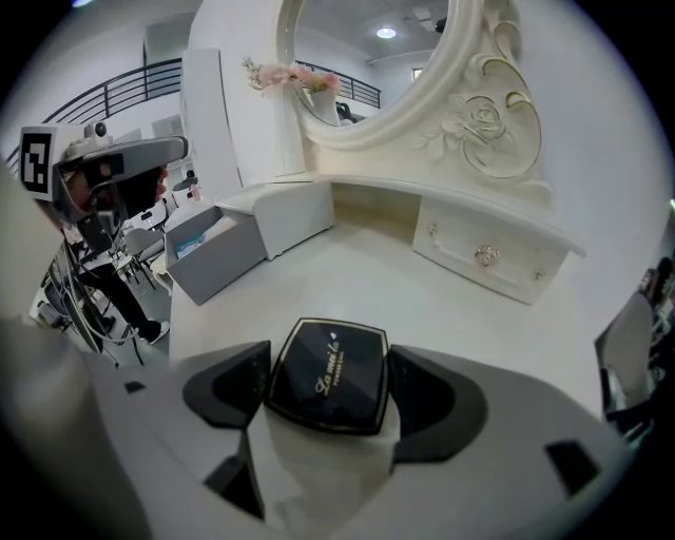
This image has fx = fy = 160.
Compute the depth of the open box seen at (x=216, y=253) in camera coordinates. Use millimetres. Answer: The camera is 152 mm from the open box seen at (x=216, y=253).
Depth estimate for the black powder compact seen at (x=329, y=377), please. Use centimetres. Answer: Approximately 9.1 cm.
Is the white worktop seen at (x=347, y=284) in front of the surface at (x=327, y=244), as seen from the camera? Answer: yes
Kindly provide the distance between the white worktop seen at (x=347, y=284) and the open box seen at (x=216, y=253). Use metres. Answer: Somewhere around 0.146 m.
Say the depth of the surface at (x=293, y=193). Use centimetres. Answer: I'd say 20.2 cm.
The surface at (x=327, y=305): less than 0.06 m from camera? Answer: no
